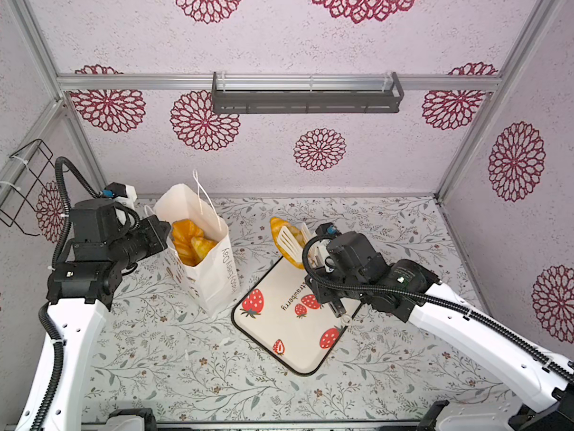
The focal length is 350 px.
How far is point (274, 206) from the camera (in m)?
1.22
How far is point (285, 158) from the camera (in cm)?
118.0
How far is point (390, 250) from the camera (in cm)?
110.2
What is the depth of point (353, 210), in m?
1.21
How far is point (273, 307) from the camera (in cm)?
96.7
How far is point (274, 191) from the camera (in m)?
1.28
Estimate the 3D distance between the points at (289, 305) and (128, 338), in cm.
43.2
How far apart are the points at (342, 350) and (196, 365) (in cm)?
37.0
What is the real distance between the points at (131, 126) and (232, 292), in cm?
58.7
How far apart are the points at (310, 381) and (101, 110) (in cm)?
93.2
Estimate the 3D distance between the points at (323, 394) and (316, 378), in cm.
3.6
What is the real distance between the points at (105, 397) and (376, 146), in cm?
104.2
